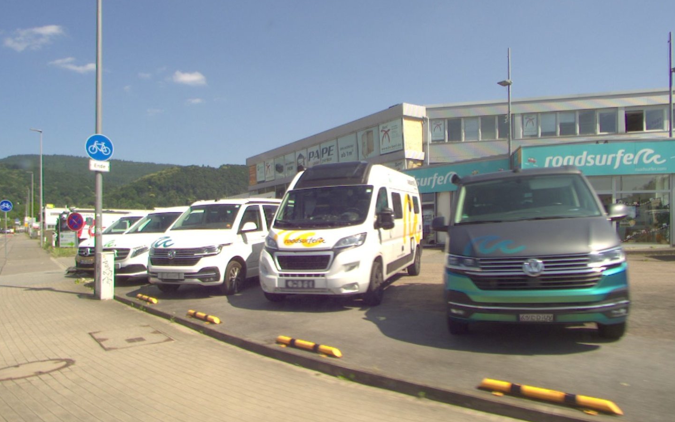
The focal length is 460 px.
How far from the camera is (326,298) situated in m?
8.57

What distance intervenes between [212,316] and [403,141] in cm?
3256

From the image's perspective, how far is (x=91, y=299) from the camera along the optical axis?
9.72m

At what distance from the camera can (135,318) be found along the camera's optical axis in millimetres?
7537

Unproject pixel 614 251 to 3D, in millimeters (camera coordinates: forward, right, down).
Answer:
(4871, 2821, 397)

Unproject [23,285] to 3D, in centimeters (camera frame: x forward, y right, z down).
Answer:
(1182, -837, 191)

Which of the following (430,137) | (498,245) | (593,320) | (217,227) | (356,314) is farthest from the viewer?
(430,137)

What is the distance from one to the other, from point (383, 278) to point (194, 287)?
4766 millimetres

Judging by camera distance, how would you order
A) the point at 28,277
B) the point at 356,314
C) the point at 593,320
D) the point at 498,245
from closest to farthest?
the point at 593,320, the point at 498,245, the point at 356,314, the point at 28,277

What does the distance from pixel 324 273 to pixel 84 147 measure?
21.7ft

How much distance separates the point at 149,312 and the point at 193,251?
136cm

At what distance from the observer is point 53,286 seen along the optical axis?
1140cm

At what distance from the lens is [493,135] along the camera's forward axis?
126ft

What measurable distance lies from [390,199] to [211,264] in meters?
3.63

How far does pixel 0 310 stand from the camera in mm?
8550

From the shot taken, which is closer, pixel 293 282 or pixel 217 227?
pixel 293 282

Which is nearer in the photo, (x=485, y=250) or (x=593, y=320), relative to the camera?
(x=593, y=320)

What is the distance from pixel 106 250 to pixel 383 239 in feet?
23.8

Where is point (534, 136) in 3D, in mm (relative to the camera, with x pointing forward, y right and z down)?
(41905, 17187, -6210)

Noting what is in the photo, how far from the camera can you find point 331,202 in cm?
1104

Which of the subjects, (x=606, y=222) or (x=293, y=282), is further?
(x=293, y=282)

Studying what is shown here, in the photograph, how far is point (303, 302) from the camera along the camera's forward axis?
8.26 m

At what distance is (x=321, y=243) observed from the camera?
737 cm
